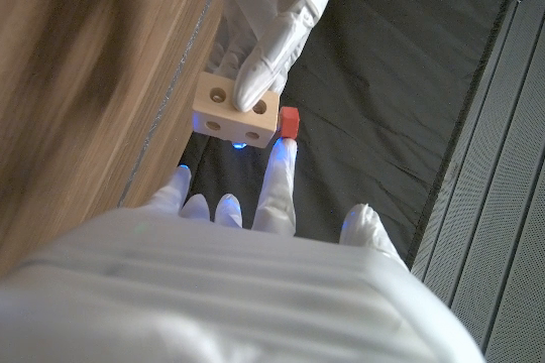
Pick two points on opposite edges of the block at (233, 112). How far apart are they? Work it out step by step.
True size ≈ 5.2 cm
Edge pixels: (194, 101), (277, 126)
Apparent size = √((277 − 194)² + (126 − 101)²) = 87 px
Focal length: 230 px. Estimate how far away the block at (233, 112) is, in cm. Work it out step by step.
Depth = focal length × true size ÷ apparent size = 230 × 5.2 ÷ 87 = 13.7 cm
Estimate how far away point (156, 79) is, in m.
0.338
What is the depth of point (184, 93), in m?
0.464
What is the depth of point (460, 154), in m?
1.497
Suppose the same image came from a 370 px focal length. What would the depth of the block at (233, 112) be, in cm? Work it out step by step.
Depth = focal length × true size ÷ apparent size = 370 × 5.2 ÷ 87 = 22.1 cm
